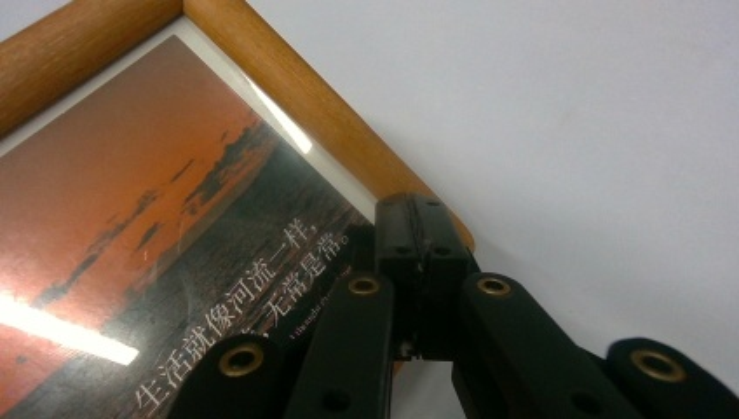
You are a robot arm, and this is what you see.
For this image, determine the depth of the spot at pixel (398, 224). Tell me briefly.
Roughly 88 millimeters.
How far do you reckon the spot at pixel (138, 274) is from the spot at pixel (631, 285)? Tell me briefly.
~144 millimeters
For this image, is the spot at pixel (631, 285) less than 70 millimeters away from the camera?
No.
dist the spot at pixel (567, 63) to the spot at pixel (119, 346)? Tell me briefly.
203 millimeters
